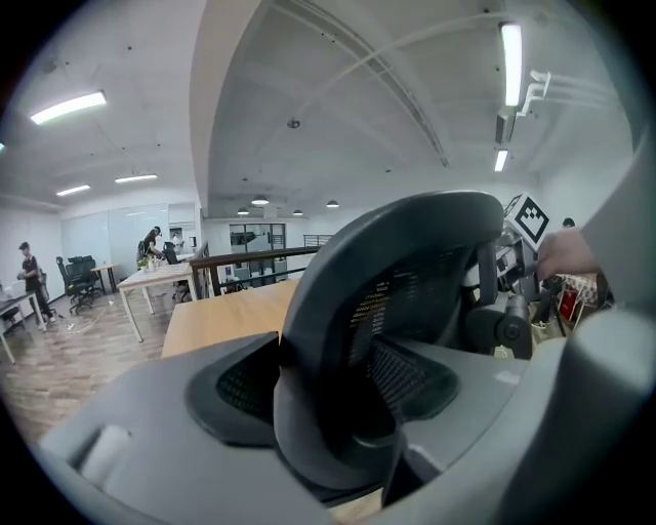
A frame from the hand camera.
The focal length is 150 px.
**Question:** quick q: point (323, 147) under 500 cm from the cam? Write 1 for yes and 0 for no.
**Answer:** 1

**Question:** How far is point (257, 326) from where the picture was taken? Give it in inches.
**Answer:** Roughly 26.4 in

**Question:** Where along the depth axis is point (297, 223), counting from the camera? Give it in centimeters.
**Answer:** Roughly 760.1 cm

